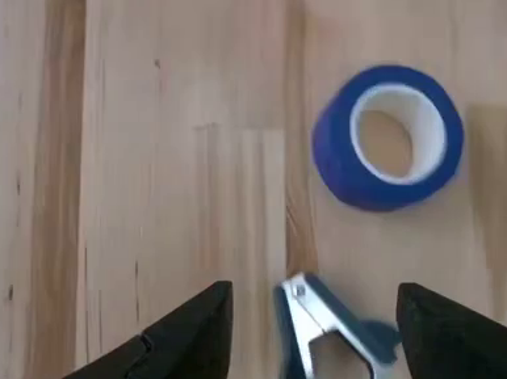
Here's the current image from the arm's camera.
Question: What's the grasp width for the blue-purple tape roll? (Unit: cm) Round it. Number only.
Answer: 6

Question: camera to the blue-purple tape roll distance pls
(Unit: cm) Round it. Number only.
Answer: 18

